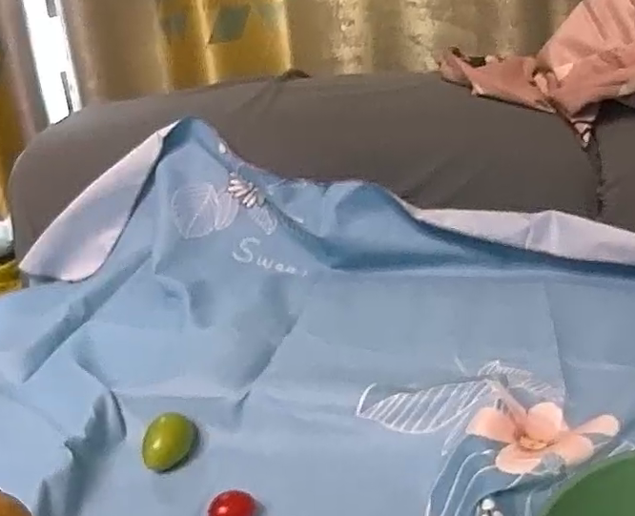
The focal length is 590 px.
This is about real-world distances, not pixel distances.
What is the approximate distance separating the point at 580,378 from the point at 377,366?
166 millimetres

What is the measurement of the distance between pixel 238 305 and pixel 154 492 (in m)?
0.224

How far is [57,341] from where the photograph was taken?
0.542m

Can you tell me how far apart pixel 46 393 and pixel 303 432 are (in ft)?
0.752

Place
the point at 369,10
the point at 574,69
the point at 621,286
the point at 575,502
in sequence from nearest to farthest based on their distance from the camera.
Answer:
1. the point at 575,502
2. the point at 621,286
3. the point at 574,69
4. the point at 369,10

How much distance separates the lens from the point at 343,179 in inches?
25.77

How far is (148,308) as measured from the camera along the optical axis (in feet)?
1.942

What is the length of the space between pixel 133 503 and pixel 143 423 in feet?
0.245

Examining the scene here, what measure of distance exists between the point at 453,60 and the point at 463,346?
0.392m

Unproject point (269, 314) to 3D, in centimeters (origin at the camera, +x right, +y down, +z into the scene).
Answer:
(-4.4, 5.1, 53.1)

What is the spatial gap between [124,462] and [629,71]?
2.081 feet

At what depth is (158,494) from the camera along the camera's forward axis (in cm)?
35.8

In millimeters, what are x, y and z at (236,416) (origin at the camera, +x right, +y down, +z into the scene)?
(-57, 112, 404)

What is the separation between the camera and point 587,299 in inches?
21.58

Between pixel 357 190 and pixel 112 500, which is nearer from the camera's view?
pixel 112 500

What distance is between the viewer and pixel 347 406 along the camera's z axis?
392 mm

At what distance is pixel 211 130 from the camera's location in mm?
658

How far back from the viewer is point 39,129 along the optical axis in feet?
3.595

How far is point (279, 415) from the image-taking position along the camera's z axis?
1.308 ft

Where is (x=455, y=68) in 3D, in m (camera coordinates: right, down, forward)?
(0.171, -0.244, 0.701)

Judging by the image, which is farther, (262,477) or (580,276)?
(580,276)

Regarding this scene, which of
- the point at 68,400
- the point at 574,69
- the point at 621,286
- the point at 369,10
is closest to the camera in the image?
the point at 68,400

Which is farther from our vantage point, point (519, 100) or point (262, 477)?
point (519, 100)
